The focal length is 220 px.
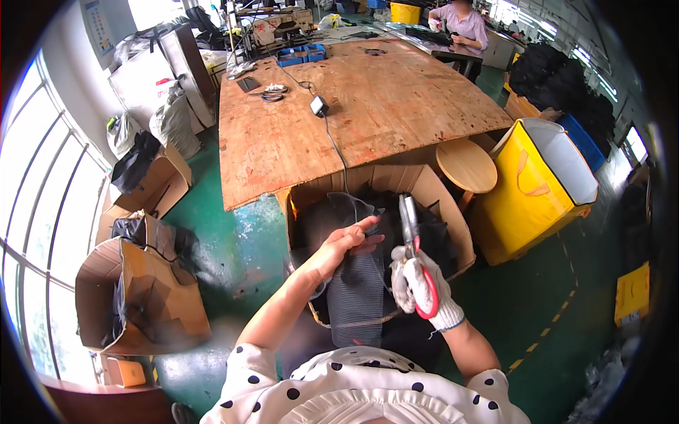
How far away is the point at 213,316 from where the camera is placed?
105.2 cm

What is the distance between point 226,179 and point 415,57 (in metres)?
1.195

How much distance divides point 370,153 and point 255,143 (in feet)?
1.131

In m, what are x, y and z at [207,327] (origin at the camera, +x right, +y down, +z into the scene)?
(-0.715, 0.647, 0.997)

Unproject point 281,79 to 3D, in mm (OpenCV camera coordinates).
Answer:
(-222, -609, 813)

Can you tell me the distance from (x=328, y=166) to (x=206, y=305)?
1132mm

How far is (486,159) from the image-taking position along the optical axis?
0.708m

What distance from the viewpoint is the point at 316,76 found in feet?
2.654

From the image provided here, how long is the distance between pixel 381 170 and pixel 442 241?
33.3cm

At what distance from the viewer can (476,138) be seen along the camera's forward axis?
1.004 m

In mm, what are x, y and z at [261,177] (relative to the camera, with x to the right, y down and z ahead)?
(-183, -102, 547)

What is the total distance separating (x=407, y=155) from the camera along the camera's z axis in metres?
0.977

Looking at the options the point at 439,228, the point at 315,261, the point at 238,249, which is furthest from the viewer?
the point at 238,249

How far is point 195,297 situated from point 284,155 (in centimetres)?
99.9

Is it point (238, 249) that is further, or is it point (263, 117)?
point (238, 249)

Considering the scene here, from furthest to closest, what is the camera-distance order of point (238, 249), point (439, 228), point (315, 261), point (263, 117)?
point (238, 249)
point (263, 117)
point (439, 228)
point (315, 261)

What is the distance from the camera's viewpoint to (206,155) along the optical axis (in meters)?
1.719

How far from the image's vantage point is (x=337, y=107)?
67.2 cm

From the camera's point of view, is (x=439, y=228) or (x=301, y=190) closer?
(x=439, y=228)

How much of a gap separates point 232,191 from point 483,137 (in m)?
1.340

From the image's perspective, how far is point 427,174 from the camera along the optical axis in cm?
72.9

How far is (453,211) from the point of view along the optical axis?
2.105 feet

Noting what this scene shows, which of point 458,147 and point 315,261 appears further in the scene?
point 458,147
